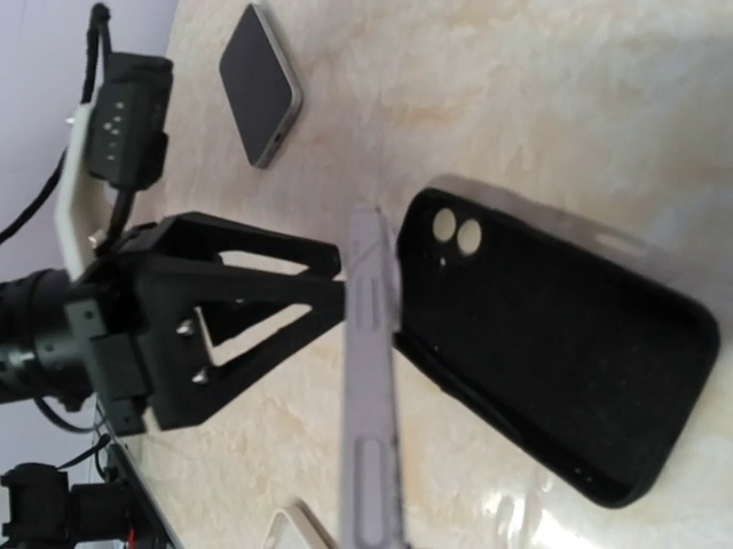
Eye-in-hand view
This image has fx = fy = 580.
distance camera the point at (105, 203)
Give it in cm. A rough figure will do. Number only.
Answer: 23
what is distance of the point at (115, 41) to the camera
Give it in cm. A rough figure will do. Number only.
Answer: 68
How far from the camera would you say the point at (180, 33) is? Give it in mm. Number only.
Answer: 639
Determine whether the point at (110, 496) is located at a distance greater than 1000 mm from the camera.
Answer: No.
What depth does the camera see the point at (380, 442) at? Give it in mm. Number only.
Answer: 73
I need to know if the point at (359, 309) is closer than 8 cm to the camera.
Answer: No.
